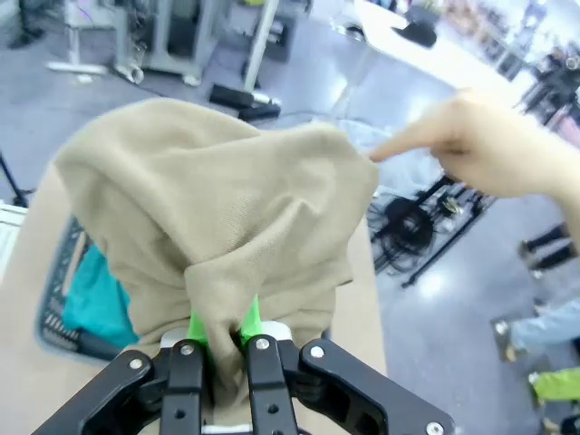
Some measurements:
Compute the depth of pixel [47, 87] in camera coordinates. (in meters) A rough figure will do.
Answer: 1.55
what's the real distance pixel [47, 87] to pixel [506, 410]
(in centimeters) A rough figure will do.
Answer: 338
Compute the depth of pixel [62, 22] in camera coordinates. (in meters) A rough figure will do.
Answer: 1.96
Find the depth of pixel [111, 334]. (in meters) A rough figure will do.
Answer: 0.32
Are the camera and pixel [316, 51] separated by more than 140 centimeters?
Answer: yes
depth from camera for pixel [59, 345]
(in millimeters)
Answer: 276
